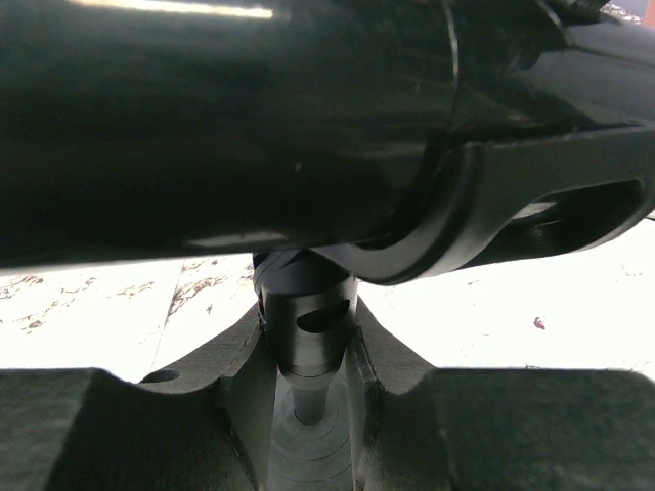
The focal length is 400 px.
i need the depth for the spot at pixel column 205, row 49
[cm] About 4.5 cm.
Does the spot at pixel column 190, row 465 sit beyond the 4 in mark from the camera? No.
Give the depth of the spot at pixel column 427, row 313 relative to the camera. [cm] About 27.6 cm.
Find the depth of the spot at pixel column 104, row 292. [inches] About 10.8 in.
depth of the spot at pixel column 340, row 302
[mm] About 102 mm.
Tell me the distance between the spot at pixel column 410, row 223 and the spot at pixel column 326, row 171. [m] About 0.018 m.
